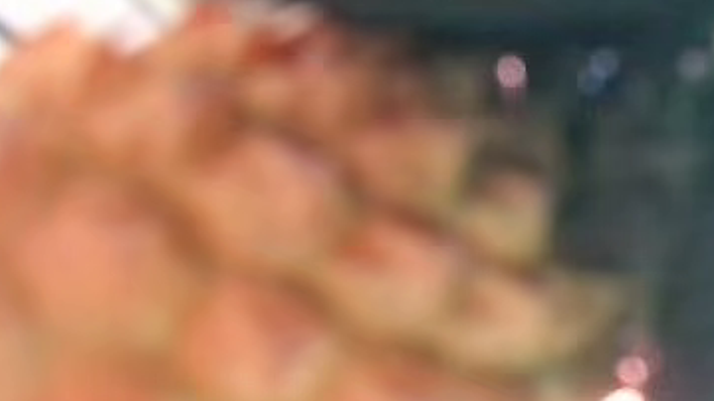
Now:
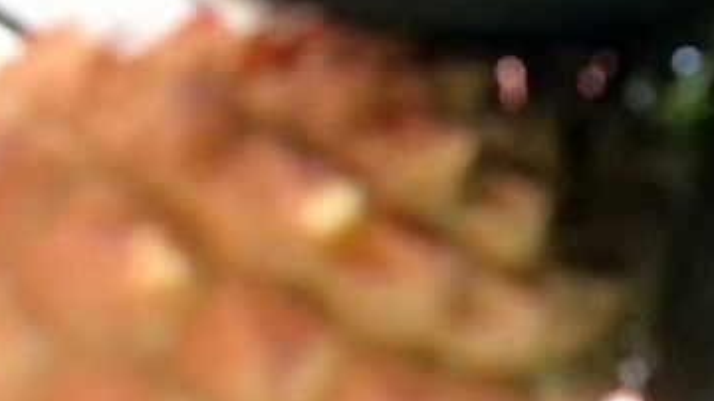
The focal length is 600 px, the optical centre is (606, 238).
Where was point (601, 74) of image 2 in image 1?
moved
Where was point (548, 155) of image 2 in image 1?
moved
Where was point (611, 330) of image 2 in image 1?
moved
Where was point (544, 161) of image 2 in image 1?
moved
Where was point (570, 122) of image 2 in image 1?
moved
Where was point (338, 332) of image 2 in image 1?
moved
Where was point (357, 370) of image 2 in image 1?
moved
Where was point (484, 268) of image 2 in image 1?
moved
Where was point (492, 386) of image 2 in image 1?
moved
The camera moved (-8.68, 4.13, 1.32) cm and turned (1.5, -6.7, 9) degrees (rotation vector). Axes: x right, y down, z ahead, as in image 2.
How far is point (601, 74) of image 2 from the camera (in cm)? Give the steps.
Same point in image 1: it moved, so can't triangulate
Depth by eye: about 7.5 cm
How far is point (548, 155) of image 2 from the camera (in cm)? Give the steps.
Same point in image 1: it moved, so can't triangulate
Depth by eye: about 7.3 cm
